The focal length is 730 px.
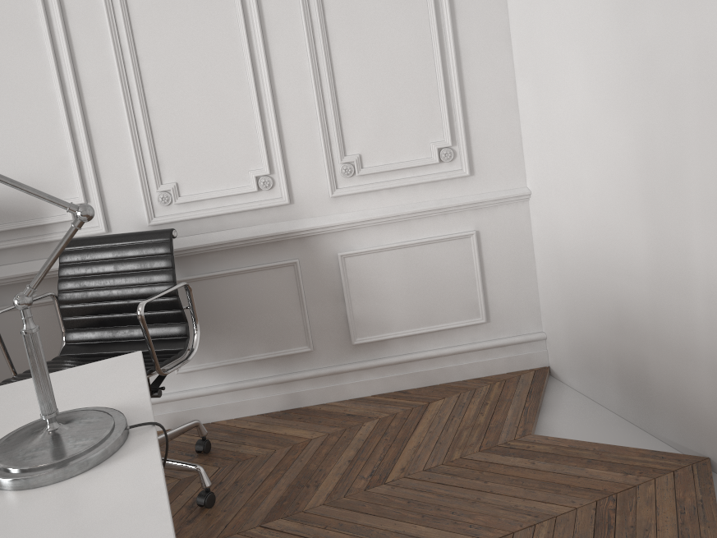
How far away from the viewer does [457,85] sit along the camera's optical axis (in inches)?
114

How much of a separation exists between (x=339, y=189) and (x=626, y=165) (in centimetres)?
113

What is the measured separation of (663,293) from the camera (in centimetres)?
243

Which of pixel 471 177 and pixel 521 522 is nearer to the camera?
pixel 521 522

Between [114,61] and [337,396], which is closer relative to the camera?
[114,61]

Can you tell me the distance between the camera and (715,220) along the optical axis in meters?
2.13

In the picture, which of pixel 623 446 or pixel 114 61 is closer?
pixel 623 446

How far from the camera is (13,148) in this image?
2856 millimetres

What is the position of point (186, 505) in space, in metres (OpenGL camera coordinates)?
(-0.60, -0.82, -2.61)

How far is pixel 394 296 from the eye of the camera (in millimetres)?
3121

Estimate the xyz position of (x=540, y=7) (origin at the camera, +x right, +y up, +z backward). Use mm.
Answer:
(685, 977, -2650)

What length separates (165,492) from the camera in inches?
49.0

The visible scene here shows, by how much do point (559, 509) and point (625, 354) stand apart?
0.69 m

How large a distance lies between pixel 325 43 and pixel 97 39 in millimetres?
899

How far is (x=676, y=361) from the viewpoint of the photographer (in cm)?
246

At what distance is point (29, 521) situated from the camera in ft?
4.01

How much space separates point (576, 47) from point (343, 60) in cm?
90

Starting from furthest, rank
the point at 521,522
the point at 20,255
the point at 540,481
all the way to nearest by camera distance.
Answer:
1. the point at 20,255
2. the point at 540,481
3. the point at 521,522

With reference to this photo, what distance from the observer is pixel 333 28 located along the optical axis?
282 centimetres

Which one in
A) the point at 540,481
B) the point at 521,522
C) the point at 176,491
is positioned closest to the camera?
the point at 521,522

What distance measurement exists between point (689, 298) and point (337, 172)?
139cm

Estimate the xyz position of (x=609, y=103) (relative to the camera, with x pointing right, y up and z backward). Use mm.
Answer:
(853, 559, -2430)

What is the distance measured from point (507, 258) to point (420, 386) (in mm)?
673
